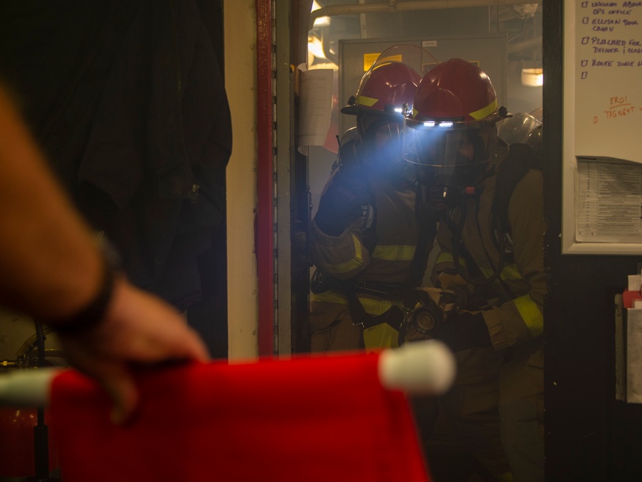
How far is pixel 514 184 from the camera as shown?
3615mm

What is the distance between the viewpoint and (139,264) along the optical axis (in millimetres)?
1836

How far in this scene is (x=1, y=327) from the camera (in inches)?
89.9

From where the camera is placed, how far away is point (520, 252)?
3.55 metres

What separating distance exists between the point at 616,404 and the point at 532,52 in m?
6.01

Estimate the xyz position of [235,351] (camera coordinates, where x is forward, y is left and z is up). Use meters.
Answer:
(2.38, 0.32, -0.42)

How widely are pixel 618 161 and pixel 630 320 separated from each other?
52 cm

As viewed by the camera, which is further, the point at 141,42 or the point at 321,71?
the point at 321,71

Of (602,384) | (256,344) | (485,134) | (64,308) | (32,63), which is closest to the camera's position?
(64,308)

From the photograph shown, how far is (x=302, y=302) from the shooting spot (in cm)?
313

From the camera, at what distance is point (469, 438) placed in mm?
4114

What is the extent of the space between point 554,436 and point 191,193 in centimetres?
145

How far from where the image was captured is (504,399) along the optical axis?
3443 millimetres

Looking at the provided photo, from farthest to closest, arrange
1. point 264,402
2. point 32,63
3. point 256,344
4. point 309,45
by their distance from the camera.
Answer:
point 309,45 > point 256,344 > point 32,63 > point 264,402

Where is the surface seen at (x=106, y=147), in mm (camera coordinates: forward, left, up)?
(1693, 578, 253)

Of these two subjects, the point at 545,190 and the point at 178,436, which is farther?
the point at 545,190

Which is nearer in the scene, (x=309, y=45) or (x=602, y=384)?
(x=602, y=384)

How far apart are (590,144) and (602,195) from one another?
175 millimetres

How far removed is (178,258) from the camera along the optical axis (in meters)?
1.98

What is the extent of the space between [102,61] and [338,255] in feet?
7.19

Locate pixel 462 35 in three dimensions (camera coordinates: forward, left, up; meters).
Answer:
(5.21, -1.15, 1.68)

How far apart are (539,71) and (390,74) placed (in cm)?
346

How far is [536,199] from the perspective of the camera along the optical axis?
3559 mm
